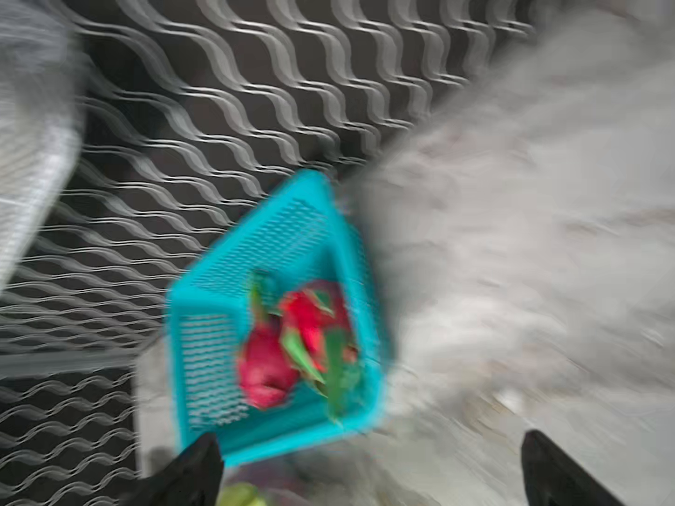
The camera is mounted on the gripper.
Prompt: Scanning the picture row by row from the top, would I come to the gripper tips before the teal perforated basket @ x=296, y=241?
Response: No

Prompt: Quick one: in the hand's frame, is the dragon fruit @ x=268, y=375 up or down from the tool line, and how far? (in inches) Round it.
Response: Down 8 inches

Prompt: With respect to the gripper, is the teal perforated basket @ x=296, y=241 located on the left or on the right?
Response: Left

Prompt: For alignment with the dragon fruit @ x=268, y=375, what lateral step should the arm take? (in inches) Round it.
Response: Left 6 inches

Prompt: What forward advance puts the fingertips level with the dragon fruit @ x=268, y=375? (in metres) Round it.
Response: 0.24 metres

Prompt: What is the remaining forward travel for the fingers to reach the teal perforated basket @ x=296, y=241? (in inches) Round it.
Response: 14 inches

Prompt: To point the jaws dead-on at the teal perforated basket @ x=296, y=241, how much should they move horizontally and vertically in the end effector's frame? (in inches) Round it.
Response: Left 5 inches, down 3 inches

